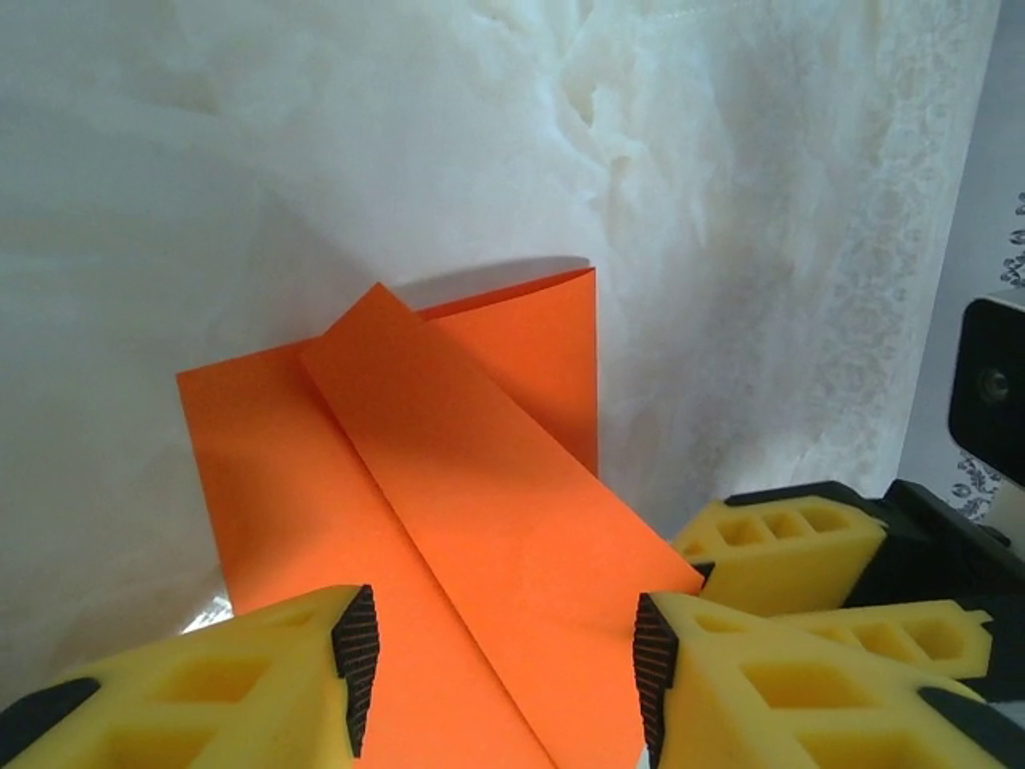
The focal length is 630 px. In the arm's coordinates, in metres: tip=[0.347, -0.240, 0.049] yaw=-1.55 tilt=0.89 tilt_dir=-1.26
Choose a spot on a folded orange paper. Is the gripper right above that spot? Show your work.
Folded orange paper: at (466, 483)
Going straight down, the gripper lands at: (366, 549)
Gap right in the picture ≈ 0.013 m
Gap up in the picture ≈ 0.013 m
Picture right, in the arm's axes = (cos(yaw), sin(yaw)) = (cos(-1.55), sin(-1.55)) = (0.021, -1.000)
Picture up, in the arm's axes = (-sin(yaw), cos(yaw)) = (1.000, 0.021)
Move = gap right * picture right + gap up * picture up = 0.013 * (0.021, -1.000) + 0.013 * (1.000, 0.021) = (0.013, -0.013) m
Goal = tip + move = (0.347, -0.240) + (0.013, -0.013) = (0.360, -0.253) m
Length of the move = sqrt(0.013^2 + (-0.013)^2) = 0.018 m
Lined up (within 0.02 m)? 0.018 < 0.02, so yes
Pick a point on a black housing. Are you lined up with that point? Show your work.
Black housing: at (993, 386)
Going straight down, the gripper lands at: (366, 549)
Gap right in the picture ≈ 0.127 m
Gap up in the picture ≈ 0.021 m
Picture right, in the arm's axes = (cos(yaw), sin(yaw)) = (cos(-1.55), sin(-1.55)) = (0.021, -1.000)
Picture up, in the arm's axes = (-sin(yaw), cos(yaw)) = (1.000, 0.021)
Move = gap right * picture right + gap up * picture up = 0.127 * (0.021, -1.000) + 0.021 * (1.000, 0.021) = (0.024, -0.127) m
Goal = tip + move = (0.347, -0.240) + (0.024, -0.127) = (0.371, -0.367) m
Length of the move = sqrt(0.024^2 + (-0.127)^2) = 0.129 m
Lined up (within 0.02 m)? 0.129 >= 0.02, so no
